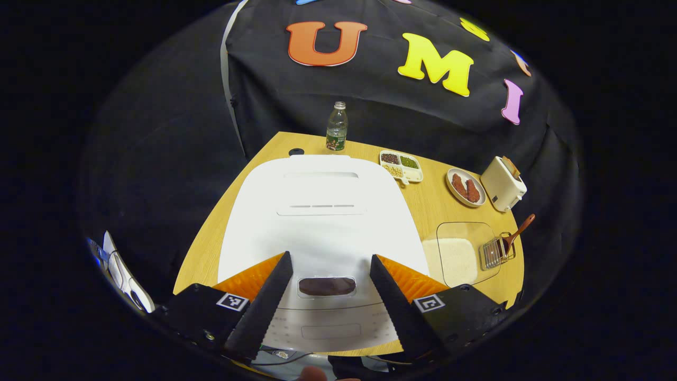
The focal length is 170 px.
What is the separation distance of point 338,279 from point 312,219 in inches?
3.22

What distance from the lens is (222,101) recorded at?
0.53m

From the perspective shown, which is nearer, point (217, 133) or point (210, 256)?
point (210, 256)

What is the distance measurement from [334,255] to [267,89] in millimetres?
741

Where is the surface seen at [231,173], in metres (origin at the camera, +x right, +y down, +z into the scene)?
(-0.562, -0.109, 0.769)

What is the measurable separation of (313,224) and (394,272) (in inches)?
4.22

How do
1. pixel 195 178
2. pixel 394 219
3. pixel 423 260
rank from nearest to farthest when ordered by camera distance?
pixel 423 260
pixel 394 219
pixel 195 178

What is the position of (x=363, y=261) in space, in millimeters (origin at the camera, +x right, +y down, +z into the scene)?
(27, 81, 160)

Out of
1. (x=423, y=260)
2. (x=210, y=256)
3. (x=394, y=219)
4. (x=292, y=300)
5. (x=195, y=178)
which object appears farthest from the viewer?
(x=195, y=178)

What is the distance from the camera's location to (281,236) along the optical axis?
17.3 cm

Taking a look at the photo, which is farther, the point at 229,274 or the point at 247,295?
the point at 229,274

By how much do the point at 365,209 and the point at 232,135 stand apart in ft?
2.62

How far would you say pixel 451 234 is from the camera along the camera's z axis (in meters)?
0.31

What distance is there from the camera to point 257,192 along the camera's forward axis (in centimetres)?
21.1

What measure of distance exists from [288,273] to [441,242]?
1.067ft

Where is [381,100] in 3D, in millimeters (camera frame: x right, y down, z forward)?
(178, -413, 567)

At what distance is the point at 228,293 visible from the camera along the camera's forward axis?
0.07 metres

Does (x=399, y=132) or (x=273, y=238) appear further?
(x=399, y=132)

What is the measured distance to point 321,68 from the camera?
1.578 feet

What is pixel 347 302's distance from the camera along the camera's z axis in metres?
0.13

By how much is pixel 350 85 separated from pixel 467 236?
68.6 centimetres

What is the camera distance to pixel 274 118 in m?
0.66

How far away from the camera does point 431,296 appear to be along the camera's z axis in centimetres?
6.8
